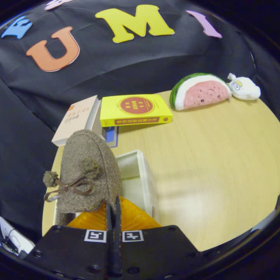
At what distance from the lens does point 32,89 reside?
1.769 feet

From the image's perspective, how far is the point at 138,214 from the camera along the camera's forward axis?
3.87 inches

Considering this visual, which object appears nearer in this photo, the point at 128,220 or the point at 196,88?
the point at 128,220

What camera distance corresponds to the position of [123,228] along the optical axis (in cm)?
7.4

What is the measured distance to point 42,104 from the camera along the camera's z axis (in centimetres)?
66.0

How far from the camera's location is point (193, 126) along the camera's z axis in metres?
0.445

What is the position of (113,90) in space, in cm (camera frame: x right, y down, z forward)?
(-15.0, -34.5, 69.1)

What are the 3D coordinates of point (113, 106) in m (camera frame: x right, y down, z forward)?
(-0.100, -0.153, 0.472)

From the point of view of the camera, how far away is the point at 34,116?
67.5cm

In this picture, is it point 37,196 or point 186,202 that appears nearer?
point 186,202

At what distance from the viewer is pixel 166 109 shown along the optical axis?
476 millimetres

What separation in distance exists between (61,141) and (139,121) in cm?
31.1

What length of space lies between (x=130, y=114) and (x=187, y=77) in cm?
30.9

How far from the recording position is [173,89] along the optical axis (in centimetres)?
48.5

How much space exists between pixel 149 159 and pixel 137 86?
0.527 metres

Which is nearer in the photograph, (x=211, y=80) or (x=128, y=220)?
(x=128, y=220)

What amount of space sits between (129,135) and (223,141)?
1.162 ft
